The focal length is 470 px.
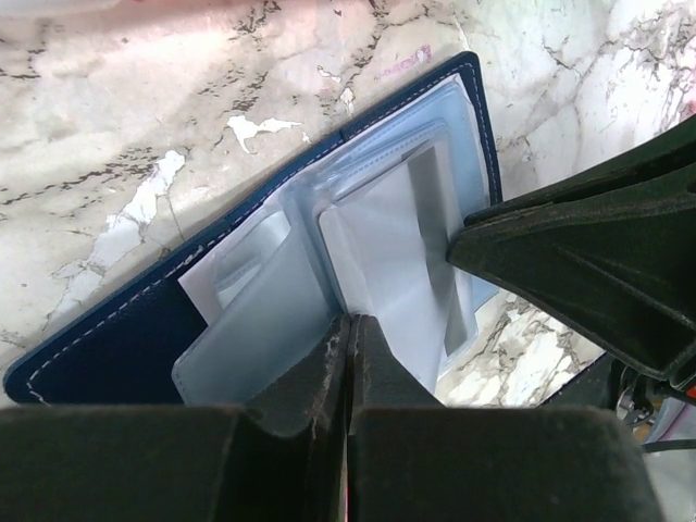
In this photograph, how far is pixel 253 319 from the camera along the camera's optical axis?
0.449 feet

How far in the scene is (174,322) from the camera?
124mm

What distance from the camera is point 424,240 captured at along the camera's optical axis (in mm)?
163

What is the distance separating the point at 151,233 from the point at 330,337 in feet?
0.17

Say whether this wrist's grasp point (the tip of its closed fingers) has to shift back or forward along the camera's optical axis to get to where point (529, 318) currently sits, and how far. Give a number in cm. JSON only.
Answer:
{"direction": "forward", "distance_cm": 9.2}

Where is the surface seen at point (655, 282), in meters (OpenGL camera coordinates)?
(0.093, -0.006, -0.135)

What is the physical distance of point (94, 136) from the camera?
4.15 inches

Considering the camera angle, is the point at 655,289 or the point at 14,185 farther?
the point at 655,289

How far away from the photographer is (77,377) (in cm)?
11.3

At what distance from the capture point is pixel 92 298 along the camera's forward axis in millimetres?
113

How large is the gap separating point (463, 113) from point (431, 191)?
0.03 meters

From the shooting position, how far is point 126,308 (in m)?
0.12

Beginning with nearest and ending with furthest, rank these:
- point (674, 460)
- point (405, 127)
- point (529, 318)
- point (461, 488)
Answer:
1. point (461, 488)
2. point (405, 127)
3. point (529, 318)
4. point (674, 460)

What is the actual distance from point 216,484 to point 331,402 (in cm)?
5.2

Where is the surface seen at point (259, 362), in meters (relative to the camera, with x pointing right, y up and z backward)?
(-0.026, -0.030, -0.142)

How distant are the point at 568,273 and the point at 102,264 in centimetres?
13.4

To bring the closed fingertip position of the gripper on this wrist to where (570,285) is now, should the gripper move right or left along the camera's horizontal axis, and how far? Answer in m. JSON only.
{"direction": "right", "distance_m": 0.071}

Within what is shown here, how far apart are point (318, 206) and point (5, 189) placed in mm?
72

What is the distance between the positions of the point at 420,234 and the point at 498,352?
10.3 centimetres

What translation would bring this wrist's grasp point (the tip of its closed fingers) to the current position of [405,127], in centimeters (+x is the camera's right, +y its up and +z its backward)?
(1.6, 6.4, -0.4)

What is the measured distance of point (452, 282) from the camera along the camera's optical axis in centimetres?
18.0

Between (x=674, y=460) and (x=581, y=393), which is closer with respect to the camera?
(x=581, y=393)

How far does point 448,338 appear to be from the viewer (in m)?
0.19

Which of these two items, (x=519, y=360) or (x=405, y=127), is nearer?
(x=405, y=127)

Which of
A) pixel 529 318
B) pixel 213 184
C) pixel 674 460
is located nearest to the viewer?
pixel 213 184

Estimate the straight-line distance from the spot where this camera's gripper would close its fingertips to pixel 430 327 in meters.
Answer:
0.04

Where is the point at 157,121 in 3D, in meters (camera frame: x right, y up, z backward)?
(-0.044, 0.032, -0.112)
